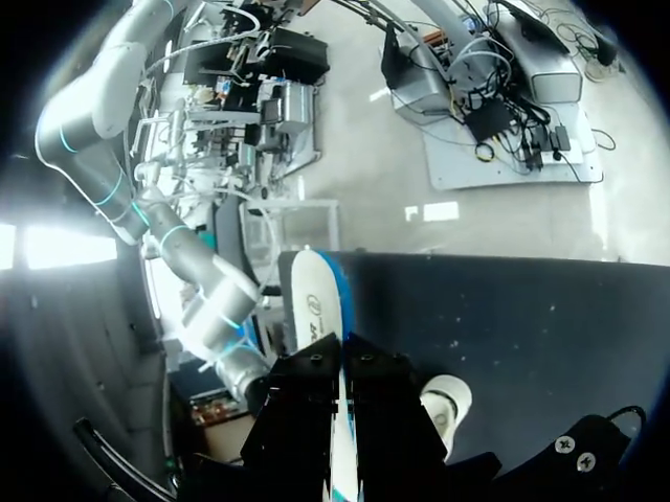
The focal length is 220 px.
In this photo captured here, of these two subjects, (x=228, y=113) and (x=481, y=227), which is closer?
(x=481, y=227)

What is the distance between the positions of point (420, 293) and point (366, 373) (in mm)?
230

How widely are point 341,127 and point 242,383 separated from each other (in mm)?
1614

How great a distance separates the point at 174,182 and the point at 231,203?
965mm

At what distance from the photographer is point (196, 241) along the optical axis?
348 millimetres

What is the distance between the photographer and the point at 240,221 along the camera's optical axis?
1.12 metres

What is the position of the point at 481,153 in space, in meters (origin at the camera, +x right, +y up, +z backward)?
(0.544, 0.423, -0.687)

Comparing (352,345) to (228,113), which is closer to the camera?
(352,345)

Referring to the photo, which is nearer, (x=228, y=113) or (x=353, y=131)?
(x=353, y=131)

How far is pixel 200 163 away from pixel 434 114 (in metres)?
3.75

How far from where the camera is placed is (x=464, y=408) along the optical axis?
0.22 metres

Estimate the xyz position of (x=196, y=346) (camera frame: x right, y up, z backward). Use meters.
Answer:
(-0.245, -0.145, -0.284)

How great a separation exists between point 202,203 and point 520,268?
526.4 cm

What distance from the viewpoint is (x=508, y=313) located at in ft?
0.64

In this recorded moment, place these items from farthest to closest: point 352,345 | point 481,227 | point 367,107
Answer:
point 367,107
point 481,227
point 352,345

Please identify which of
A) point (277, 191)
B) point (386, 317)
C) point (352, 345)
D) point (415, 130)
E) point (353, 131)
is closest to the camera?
point (352, 345)

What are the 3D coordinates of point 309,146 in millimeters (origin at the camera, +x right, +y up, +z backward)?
(-289, 912, -1622)

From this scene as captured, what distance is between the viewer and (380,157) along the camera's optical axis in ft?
3.92

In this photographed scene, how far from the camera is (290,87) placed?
140.9 cm

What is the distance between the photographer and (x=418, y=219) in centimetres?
107.9

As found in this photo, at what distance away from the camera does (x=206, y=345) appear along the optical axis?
0.30 meters

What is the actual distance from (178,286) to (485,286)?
5893mm

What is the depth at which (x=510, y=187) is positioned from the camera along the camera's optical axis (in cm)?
68.0
